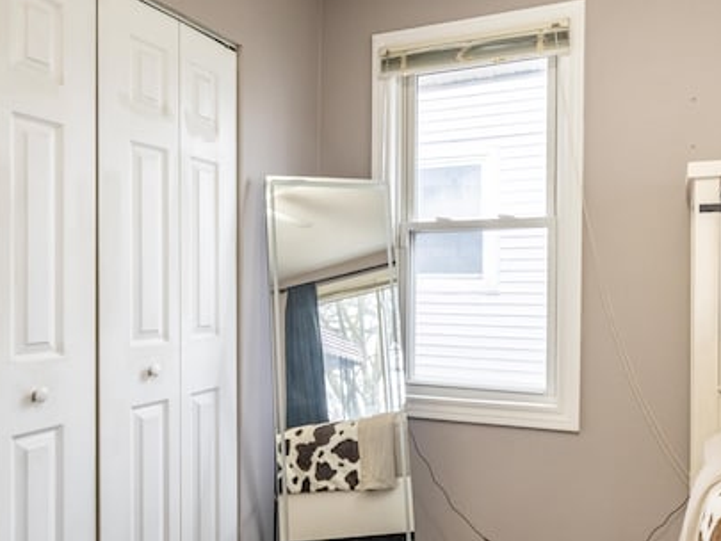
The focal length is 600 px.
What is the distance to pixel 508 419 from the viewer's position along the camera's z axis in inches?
96.2

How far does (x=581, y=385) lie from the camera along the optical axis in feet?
7.61

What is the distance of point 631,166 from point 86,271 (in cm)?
192

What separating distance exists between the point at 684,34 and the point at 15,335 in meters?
2.38

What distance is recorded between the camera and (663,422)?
2180 mm

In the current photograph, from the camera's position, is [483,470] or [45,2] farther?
[483,470]

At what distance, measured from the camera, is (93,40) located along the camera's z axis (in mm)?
1795

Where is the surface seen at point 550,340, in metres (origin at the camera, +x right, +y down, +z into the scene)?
(0.77, 0.29, 2.40)

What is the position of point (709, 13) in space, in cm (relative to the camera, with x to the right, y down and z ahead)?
(126, -92, 215)

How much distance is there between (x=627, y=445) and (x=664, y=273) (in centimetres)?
67

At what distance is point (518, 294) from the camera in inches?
98.0

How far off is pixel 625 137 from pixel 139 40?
5.72 feet

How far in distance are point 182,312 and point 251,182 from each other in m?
0.62

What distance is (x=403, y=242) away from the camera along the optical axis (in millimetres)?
2687

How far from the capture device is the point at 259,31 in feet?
8.13

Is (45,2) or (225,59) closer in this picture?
(45,2)

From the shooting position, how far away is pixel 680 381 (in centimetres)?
215

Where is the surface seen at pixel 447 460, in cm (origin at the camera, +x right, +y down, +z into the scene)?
(38, 82, 256)

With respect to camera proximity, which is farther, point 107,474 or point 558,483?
point 558,483

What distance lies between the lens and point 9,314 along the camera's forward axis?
1553 millimetres

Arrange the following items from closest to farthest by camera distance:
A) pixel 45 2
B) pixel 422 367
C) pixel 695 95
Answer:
pixel 45 2
pixel 695 95
pixel 422 367

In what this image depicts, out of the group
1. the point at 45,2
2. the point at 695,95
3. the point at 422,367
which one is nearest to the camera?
the point at 45,2

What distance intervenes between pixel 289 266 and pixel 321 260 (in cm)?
13
